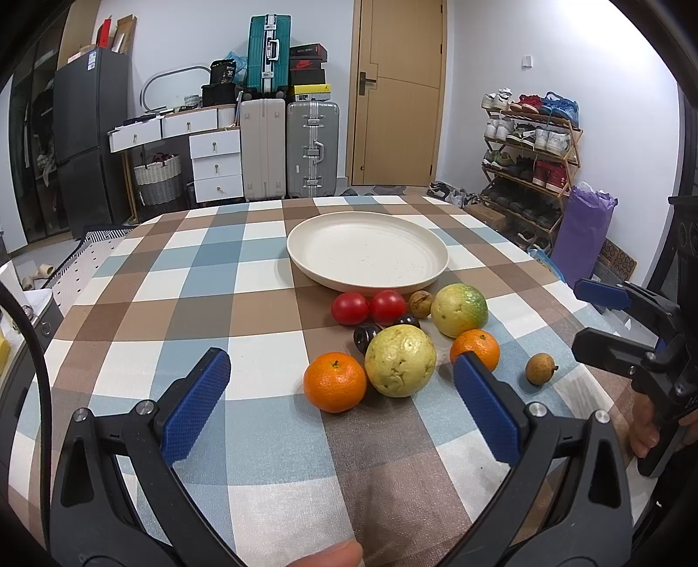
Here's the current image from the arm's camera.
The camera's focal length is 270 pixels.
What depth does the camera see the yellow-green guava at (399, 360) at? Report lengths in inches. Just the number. 6.0
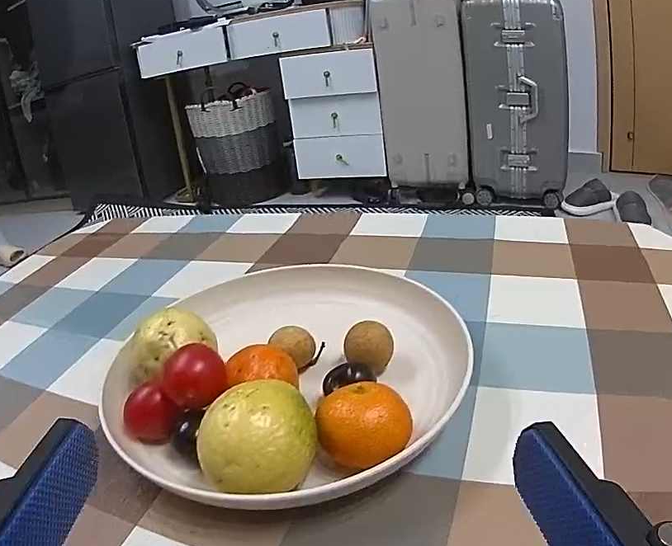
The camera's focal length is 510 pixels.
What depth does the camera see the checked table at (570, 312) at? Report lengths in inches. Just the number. 12.2
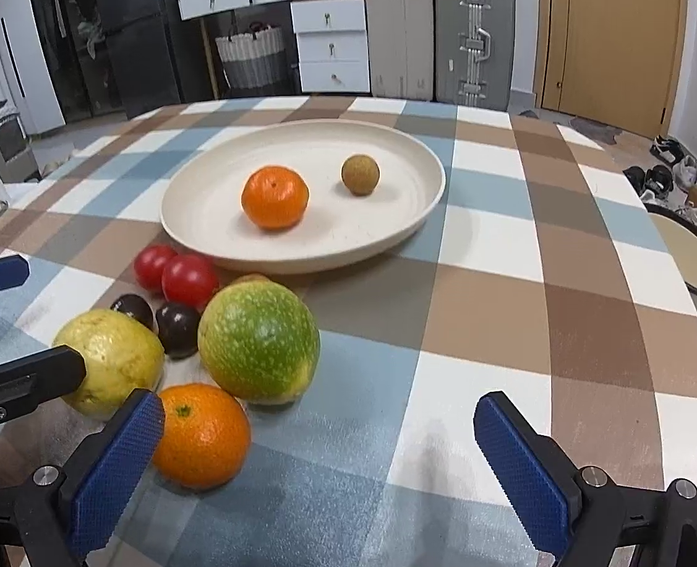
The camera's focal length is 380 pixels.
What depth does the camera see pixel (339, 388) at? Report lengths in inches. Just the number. 6.3
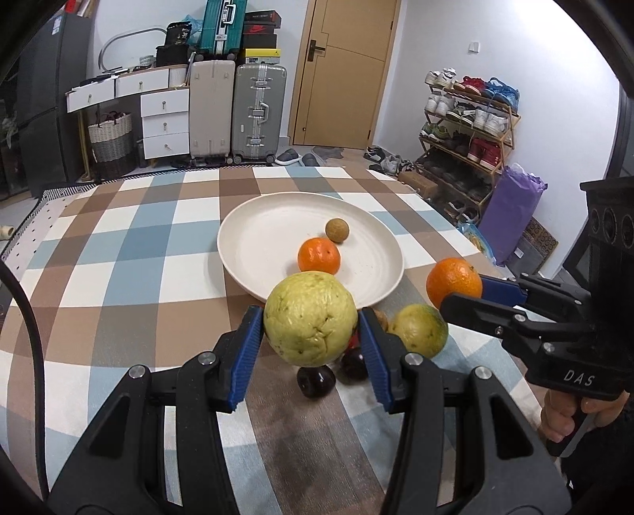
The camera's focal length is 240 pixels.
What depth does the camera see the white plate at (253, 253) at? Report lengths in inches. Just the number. 10.0
